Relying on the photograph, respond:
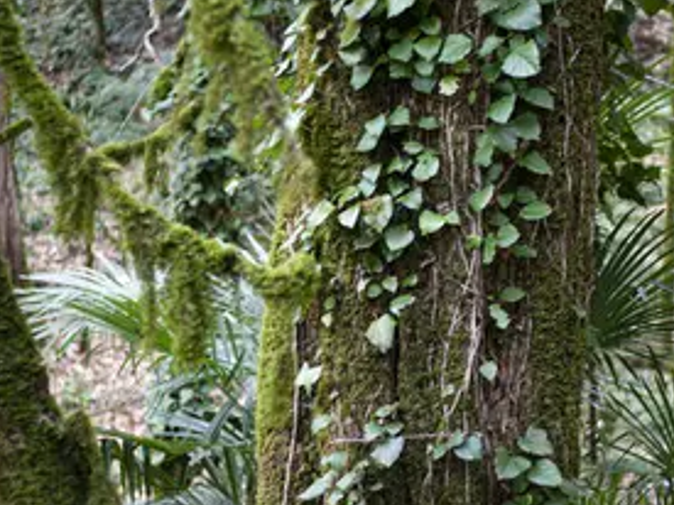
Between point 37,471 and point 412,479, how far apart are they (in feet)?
3.47

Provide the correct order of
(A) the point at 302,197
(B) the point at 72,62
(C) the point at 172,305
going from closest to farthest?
(C) the point at 172,305 < (A) the point at 302,197 < (B) the point at 72,62

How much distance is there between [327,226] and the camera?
3.08m

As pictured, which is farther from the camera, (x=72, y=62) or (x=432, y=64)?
(x=72, y=62)

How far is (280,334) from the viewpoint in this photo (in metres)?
3.21

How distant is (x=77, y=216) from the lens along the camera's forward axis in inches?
101

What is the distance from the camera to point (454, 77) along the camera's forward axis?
2903 mm

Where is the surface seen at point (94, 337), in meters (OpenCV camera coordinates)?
(-2.37, 0.83, 10.71)

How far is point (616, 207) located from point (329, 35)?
7.11 metres

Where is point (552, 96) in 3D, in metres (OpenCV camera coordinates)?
(0.60, -0.43, 2.92)

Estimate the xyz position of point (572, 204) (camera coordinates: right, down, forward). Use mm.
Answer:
(673, -137, 3017)

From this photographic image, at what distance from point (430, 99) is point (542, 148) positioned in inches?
13.5

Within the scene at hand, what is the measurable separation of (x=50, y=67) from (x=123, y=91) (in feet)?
6.06

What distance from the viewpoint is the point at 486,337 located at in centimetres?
295

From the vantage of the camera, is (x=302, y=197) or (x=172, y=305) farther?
(x=302, y=197)

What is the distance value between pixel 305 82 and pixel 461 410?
1.06 meters

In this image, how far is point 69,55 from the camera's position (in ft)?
44.9

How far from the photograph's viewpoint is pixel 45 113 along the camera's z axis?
2495 millimetres

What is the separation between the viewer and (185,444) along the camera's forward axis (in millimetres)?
3966

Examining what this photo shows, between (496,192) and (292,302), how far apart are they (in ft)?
2.10

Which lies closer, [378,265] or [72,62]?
[378,265]

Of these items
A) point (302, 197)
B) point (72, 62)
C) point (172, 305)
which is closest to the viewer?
point (172, 305)

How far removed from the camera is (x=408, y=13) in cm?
293
